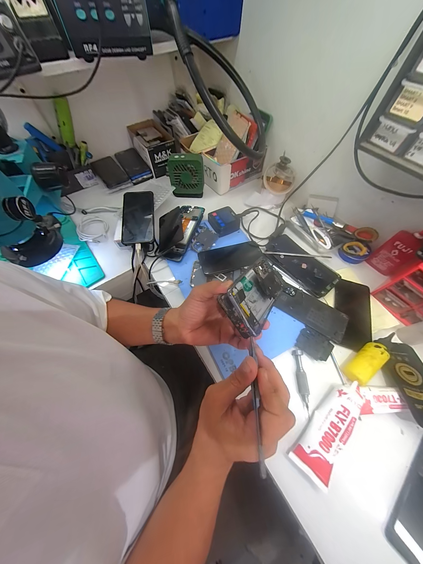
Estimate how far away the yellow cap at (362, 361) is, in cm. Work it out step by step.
Edge pixels: (349, 380), (383, 345)
Actual size parallel to the image plane ~ 8.9 cm
Size in the image = sqrt((383 - 349)**2 + (380 - 345)**2) = 49 px
Focal length ~ 190 px
Distance from the camera = focal length * actual size / size in the image = 190 * 8.9 / 49 = 34.5 cm
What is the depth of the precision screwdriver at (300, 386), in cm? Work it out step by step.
Edge pixels: (295, 348), (308, 415)
Actual size parallel to the image plane ~ 12.3 cm
Size in the image = sqrt((308 - 295)**2 + (415 - 348)**2) = 68 px
Distance from the camera = focal length * actual size / size in the image = 190 * 12.3 / 68 = 34.4 cm
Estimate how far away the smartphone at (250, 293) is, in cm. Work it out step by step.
Edge pixels: (231, 321), (281, 276)
Actual size parallel to the image plane ~ 10.7 cm
Size in the image = sqrt((281 - 231)**2 + (321 - 276)**2) = 67 px
Distance from the camera = focal length * actual size / size in the image = 190 * 10.7 / 67 = 30.3 cm
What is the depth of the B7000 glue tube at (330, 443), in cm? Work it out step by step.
Edge pixels: (356, 382), (312, 481)
Actual size parallel to the image plane ~ 17.2 cm
Size in the image = sqrt((356 - 312)**2 + (481 - 382)**2) = 108 px
Distance from the camera = focal length * actual size / size in the image = 190 * 17.2 / 108 = 30.3 cm
